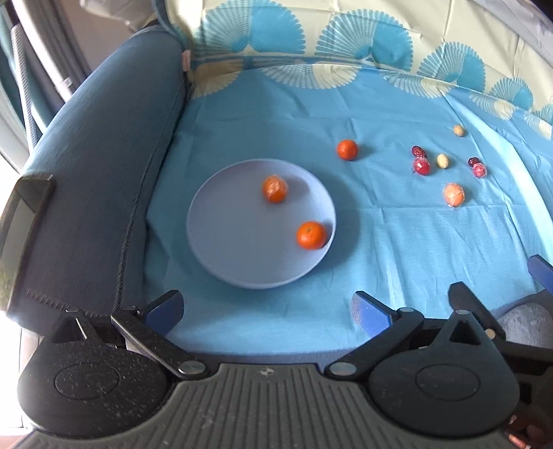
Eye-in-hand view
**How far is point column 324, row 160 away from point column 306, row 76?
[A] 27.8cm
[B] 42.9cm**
A

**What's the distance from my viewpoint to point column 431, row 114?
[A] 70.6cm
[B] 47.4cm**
B

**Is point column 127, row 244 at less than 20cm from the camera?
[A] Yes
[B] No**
B

